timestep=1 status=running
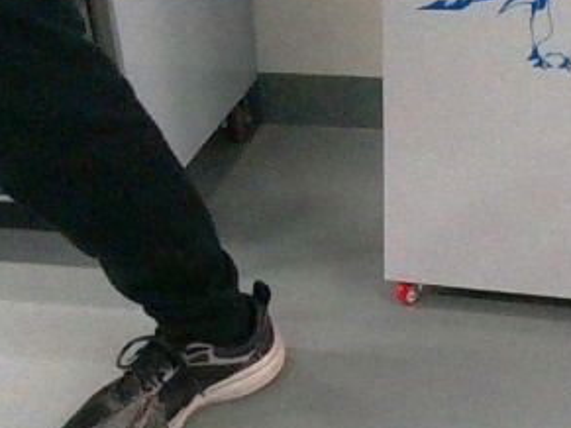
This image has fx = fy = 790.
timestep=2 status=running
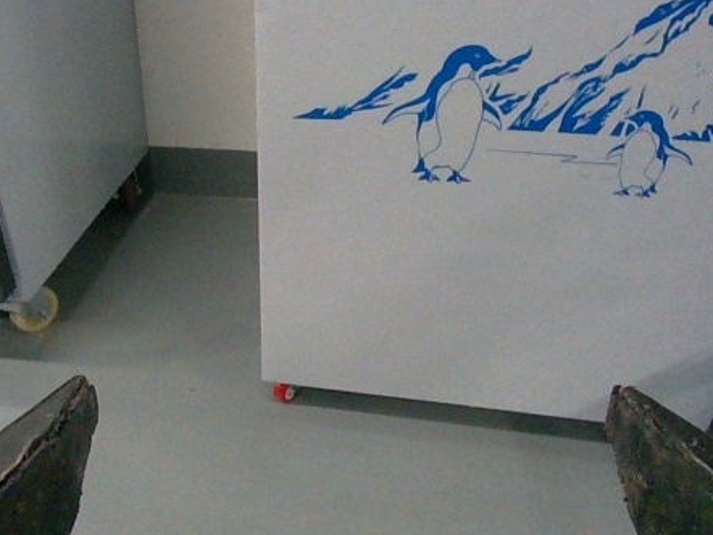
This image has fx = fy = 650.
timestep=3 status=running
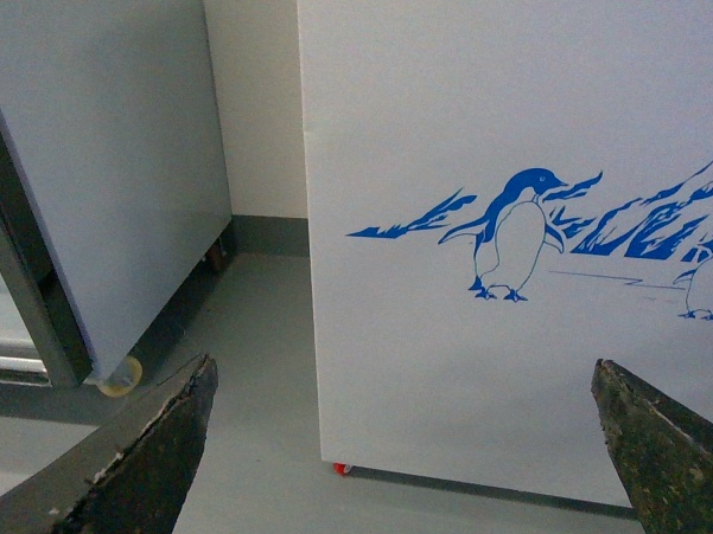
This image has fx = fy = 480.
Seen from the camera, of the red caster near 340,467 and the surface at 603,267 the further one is the red caster near 340,467.
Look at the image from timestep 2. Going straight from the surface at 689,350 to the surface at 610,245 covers 6 inches.
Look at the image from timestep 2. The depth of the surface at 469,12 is 21 inches.
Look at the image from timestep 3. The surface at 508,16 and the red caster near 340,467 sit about 23 inches from each other.
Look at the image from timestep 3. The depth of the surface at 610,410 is 4 inches.
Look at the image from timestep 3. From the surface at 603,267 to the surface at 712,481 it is 14 inches.
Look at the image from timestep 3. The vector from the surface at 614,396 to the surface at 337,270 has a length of 14 inches.
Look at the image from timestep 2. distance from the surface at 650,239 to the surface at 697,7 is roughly 8 inches
